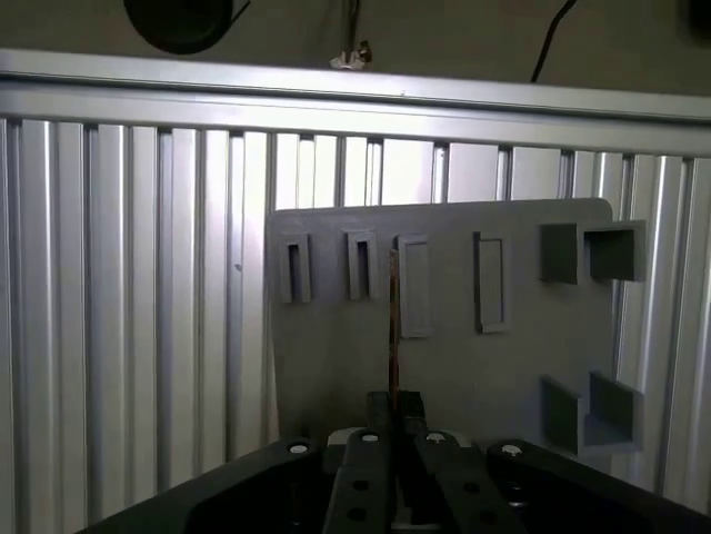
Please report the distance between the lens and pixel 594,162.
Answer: 26.8 cm
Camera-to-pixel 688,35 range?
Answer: 112.0 cm
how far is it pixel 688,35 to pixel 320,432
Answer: 141.5 cm
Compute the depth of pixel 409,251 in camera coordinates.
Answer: 24.7 cm
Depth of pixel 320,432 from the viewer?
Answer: 25.7 cm
